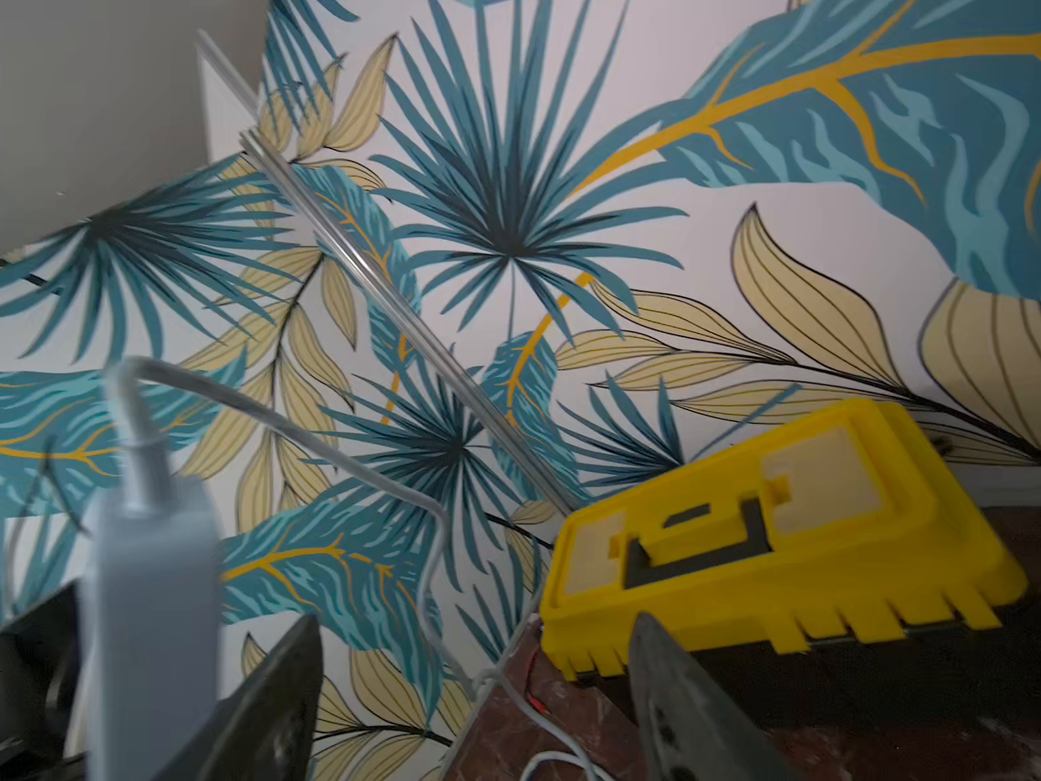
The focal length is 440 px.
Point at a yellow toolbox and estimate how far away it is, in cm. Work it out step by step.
Pixel: (822, 532)
Opposite edges: (762, 435), (789, 653)
Apparent span = sqrt((789 - 762)^2 + (653 - 435)^2) = 220 px
Actual span ≈ 17.0 cm
Depth = focal length * actual span / apparent span = 440 * 17.0 / 220 = 34.0 cm
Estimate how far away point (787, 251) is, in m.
0.426
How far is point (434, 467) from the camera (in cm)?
85.0
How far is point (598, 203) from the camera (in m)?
0.515
